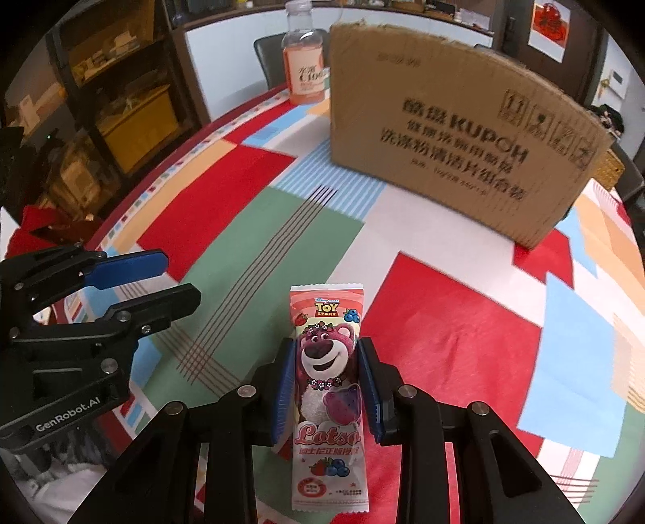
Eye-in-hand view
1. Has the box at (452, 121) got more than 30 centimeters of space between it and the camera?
no
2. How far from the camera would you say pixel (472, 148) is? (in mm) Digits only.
147
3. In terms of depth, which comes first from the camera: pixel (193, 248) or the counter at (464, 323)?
counter at (464, 323)
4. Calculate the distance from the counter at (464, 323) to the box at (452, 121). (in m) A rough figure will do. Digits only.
0.15
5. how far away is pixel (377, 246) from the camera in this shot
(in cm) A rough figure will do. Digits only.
20
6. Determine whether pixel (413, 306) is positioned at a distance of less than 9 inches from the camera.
yes
